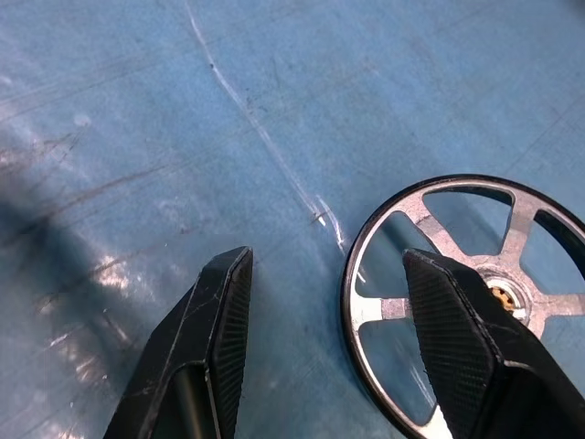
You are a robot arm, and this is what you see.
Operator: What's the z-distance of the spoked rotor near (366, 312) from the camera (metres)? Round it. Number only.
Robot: 0.11
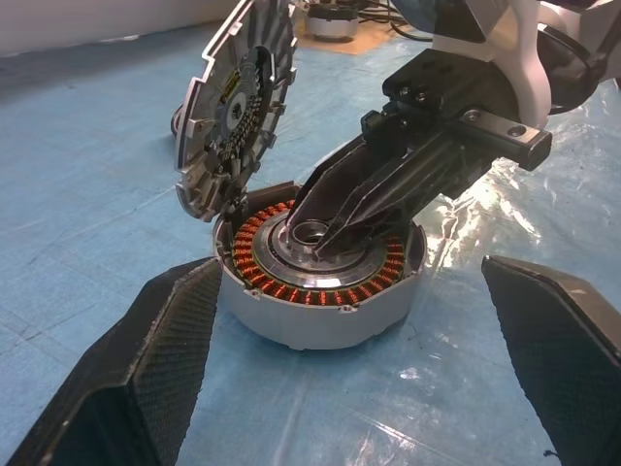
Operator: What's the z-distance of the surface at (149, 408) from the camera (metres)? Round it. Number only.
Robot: 0.06
